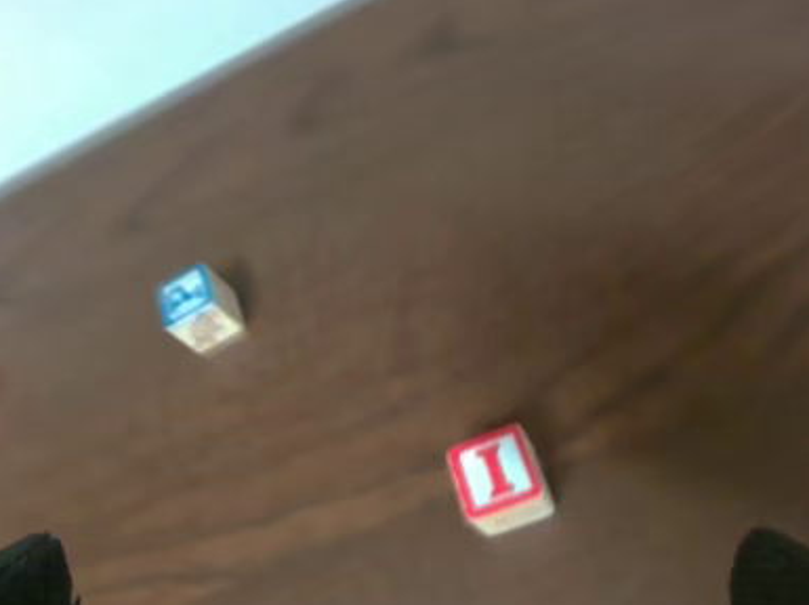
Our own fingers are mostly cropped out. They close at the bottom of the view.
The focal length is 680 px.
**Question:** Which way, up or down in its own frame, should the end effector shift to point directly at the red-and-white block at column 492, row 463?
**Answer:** Move the gripper down.

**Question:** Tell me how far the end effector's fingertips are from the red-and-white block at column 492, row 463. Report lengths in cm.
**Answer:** I'd put it at 16.4 centimeters.

